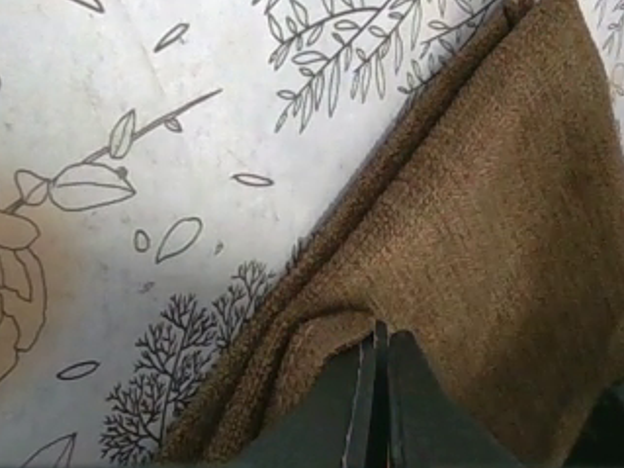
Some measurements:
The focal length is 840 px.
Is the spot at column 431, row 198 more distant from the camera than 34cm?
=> no
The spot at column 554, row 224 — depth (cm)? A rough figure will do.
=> 18cm
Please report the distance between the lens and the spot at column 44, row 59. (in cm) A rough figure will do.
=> 10cm
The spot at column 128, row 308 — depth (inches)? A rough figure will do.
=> 5in
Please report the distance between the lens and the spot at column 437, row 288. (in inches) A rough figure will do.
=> 6in
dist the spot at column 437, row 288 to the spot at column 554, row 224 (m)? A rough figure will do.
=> 0.04m
